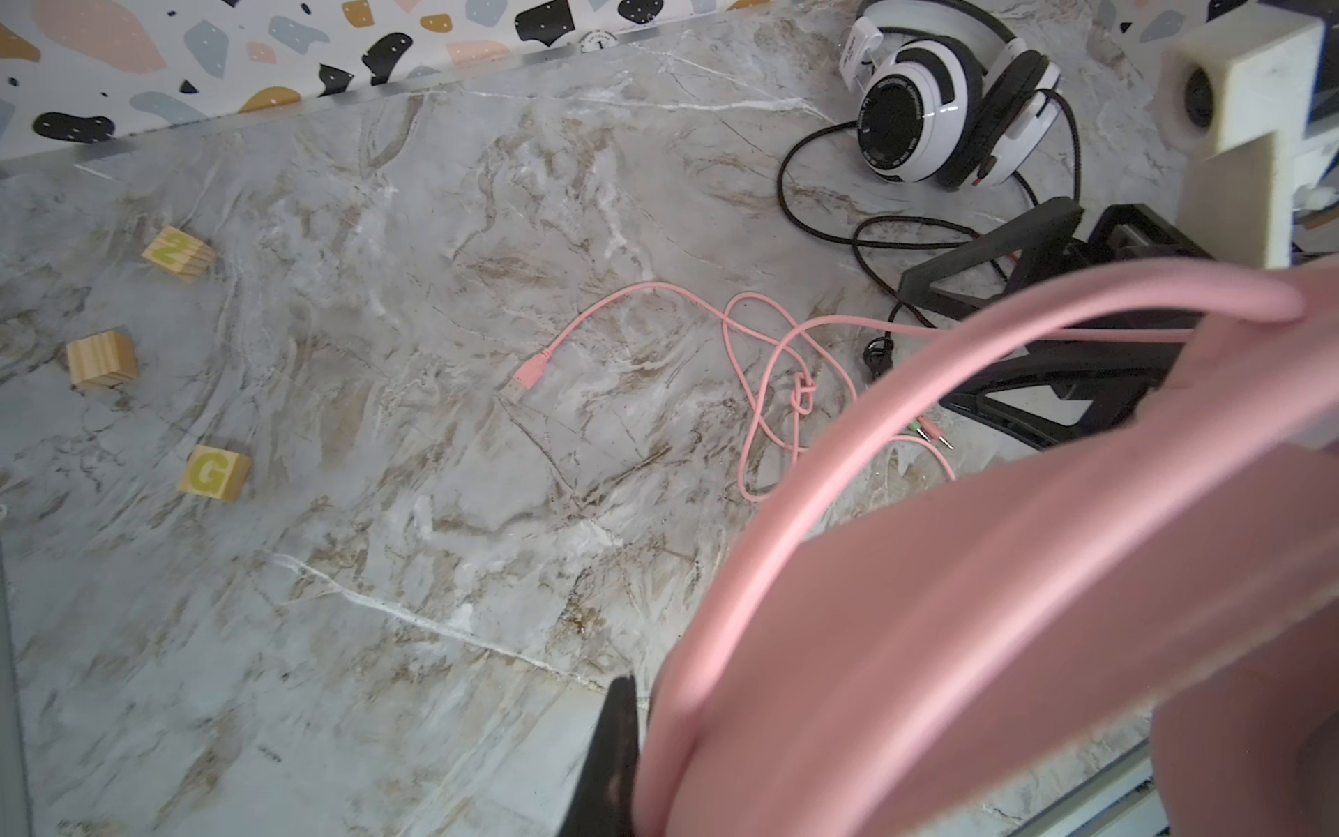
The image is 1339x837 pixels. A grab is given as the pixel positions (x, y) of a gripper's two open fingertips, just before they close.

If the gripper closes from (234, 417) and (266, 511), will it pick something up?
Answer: No

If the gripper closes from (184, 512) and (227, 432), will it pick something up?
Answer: Yes

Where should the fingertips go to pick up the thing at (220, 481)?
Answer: [[209, 428], [239, 524]]

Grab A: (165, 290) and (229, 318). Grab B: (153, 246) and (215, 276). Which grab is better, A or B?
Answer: B

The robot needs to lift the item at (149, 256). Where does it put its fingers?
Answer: [[134, 249], [232, 274]]

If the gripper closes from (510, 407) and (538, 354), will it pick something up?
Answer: No

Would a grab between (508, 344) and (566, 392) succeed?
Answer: Yes

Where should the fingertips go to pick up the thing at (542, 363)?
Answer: [[520, 353], [554, 386]]

